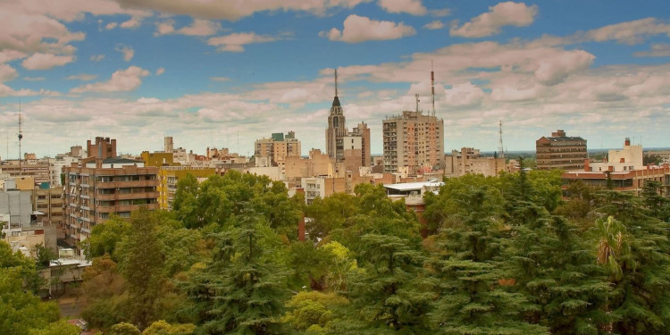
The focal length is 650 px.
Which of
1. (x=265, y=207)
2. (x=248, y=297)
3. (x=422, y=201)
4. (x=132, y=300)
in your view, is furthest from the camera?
(x=422, y=201)

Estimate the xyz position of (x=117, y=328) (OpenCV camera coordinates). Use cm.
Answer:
(-1089, 805, 3250)

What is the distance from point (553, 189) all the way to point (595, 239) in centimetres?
4333

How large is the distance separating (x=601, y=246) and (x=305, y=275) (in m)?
23.6

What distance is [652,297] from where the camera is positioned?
28922mm

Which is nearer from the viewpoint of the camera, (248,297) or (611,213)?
(248,297)

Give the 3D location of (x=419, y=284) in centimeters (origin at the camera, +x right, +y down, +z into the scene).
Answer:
(330, 457, 2534)

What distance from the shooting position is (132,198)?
73.6 meters

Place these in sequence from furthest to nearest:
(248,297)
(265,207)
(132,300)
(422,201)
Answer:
(422,201), (265,207), (132,300), (248,297)

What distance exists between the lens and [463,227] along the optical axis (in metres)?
28.9

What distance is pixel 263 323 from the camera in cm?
2466

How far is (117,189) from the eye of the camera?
7262 cm

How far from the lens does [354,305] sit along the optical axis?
2566 cm

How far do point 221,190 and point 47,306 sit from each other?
113 ft

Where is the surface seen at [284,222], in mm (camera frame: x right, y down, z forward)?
(-5258, 5770, 67625)

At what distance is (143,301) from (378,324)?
17046 mm

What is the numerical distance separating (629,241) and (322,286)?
26555 millimetres

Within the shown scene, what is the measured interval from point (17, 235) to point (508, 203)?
42559 mm

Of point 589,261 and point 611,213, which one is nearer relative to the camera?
point 589,261

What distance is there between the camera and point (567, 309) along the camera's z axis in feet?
87.3

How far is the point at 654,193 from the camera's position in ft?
113

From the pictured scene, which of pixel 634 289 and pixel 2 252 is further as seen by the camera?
pixel 2 252

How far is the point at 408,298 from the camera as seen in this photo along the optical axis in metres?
24.1
